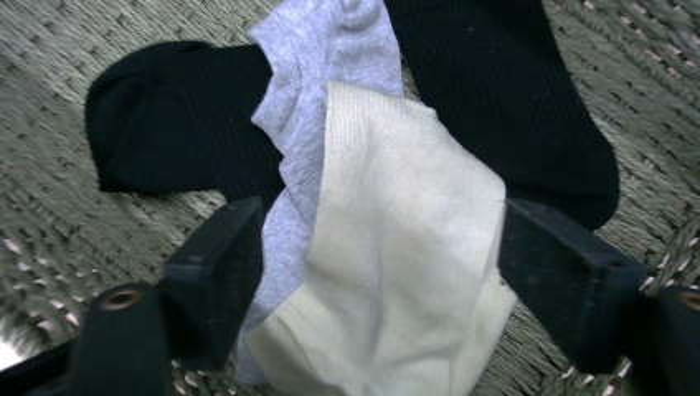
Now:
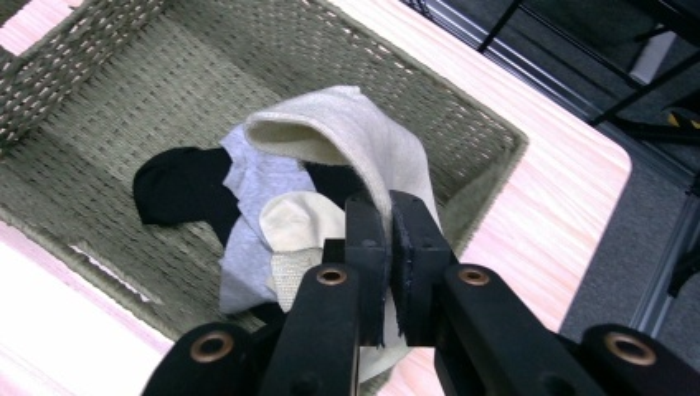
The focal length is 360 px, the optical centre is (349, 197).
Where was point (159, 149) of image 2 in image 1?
[138, 43]
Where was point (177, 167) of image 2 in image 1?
[166, 80]
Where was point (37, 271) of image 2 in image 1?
out of view
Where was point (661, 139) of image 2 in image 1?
out of view
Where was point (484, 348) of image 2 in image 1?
on the gripper
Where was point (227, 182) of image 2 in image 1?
[259, 116]
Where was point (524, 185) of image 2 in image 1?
out of view
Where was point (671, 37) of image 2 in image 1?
out of view
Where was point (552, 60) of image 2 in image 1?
out of view
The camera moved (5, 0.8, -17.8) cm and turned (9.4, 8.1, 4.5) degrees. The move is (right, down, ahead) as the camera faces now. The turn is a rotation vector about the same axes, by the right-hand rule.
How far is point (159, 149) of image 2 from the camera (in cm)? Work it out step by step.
Same point in image 1: (138, 43)
Lens distortion: small
Corrected for the turn = (138, 43) rotated by (-9.4, -8.1, -4.5) degrees = (67, 117)
Parallax in x = 67 − 159 = -92 px
Pixels from centre = 67 − 349 = -282 px
Depth = (focal length × move right − pixels from centre × move ahead) ÷ parallax = (360 × 5 − (-282) × (-17.8)) ÷ (-92) = (1800 − 5019.6) ÷ (-92) = -3219.6 ÷ (-92) = 35.0 cm
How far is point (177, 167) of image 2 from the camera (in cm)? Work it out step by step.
Same point in image 1: (166, 80)
Lens distortion: small
Corrected for the turn = (166, 80) rotated by (-9.4, -8.1, -4.5) degrees = (98, 153)
Parallax in x = 98 − 177 = -79 px
Pixels from centre = 98 − 349 = -251 px
Depth = (focal length × move right − pixels from centre × move ahead) ÷ parallax = (360 × 5 − (-251) × (-17.8)) ÷ (-79) = (1800 − 4467.8) ÷ (-79) = -2667.8 ÷ (-79) = 33.8 cm
